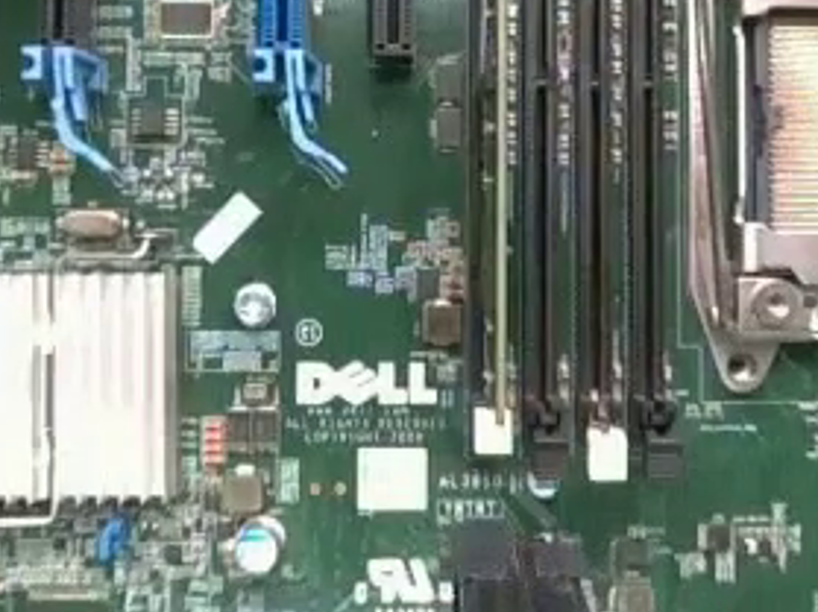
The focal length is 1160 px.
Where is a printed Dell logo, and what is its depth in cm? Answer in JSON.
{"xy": [356, 382], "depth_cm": 21.9}
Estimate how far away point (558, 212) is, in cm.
22.0
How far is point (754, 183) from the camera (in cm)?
22.2
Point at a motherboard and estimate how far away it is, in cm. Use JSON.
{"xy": [543, 89], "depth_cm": 22.0}
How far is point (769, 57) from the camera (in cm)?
22.3
